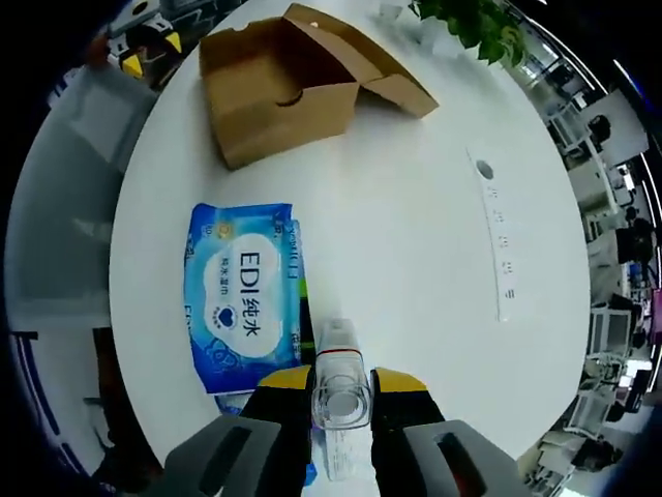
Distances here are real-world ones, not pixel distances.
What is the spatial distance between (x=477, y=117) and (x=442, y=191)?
10.44 inches

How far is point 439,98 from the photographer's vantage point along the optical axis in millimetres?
302

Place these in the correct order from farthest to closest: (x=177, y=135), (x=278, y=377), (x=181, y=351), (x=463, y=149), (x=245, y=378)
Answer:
1. (x=463, y=149)
2. (x=177, y=135)
3. (x=181, y=351)
4. (x=245, y=378)
5. (x=278, y=377)

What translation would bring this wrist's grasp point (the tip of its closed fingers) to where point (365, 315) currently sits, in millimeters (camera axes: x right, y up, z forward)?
(15, 3, 102)

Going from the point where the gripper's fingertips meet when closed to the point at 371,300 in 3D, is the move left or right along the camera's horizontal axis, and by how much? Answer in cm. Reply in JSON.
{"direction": "right", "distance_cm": 2.2}

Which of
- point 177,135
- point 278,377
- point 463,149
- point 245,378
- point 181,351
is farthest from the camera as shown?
point 463,149

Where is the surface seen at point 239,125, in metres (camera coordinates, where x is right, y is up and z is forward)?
(-0.095, 0.132, 0.159)

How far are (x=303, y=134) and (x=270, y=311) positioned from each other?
19.7cm

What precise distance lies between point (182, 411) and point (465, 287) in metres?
0.403

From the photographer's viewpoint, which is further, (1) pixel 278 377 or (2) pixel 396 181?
(2) pixel 396 181

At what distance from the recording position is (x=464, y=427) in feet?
0.158

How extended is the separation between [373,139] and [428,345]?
0.276m

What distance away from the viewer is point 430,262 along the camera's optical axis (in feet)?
0.821

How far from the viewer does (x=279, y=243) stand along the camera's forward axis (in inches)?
7.47

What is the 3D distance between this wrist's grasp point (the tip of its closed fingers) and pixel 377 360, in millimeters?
113

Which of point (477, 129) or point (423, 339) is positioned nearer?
point (423, 339)

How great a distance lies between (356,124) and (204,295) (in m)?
0.280

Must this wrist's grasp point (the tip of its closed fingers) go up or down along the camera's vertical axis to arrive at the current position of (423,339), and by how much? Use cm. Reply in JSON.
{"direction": "down", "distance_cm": 3.2}

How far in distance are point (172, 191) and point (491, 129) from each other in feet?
1.933

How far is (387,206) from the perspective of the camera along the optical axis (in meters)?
0.249

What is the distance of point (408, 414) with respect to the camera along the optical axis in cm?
6.3

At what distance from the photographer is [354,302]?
0.229 metres

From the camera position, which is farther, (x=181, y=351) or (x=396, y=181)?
(x=396, y=181)

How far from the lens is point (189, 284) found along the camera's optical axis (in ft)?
0.565

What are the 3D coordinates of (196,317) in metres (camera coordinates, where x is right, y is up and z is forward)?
(-0.134, -0.047, 0.167)

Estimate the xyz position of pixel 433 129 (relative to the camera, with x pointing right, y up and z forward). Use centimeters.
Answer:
(15.1, 22.1, 28.4)

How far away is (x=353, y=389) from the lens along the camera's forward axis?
0.283ft
